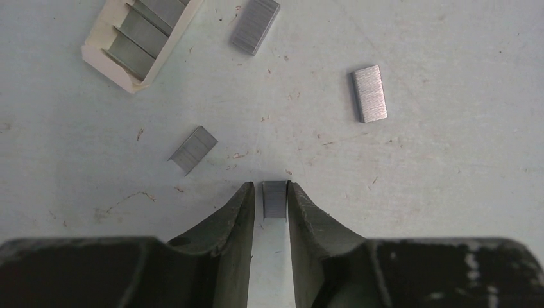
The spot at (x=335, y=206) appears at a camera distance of 0.15 m.
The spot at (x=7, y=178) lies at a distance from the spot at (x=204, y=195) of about 0.12 m.
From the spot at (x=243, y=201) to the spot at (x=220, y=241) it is 0.04 m.
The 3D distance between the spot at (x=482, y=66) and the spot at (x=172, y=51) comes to 0.16 m.
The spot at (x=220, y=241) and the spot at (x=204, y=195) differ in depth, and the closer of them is the spot at (x=220, y=241).
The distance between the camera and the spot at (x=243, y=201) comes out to 0.11 m.
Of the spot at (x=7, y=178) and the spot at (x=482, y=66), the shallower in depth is the spot at (x=482, y=66).
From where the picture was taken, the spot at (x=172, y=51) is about 0.14 m away.
